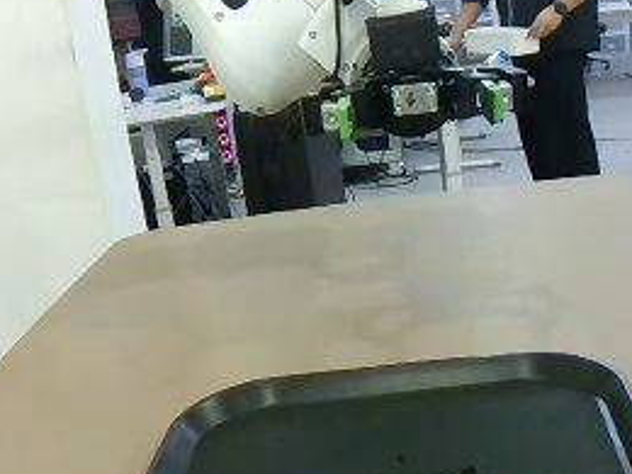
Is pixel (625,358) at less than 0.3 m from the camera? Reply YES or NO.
NO

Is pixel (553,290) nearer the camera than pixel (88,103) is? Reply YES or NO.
YES

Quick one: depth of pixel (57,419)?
The distance between the lens and pixel (57,419) is 0.56 m.

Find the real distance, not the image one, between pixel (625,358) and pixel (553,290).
The 3D distance between pixel (625,358) and pixel (553,290) comes to 0.13 m.

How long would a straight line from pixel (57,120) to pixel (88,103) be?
The straight-line distance between pixel (57,120) and pixel (88,103) is 0.08 m.

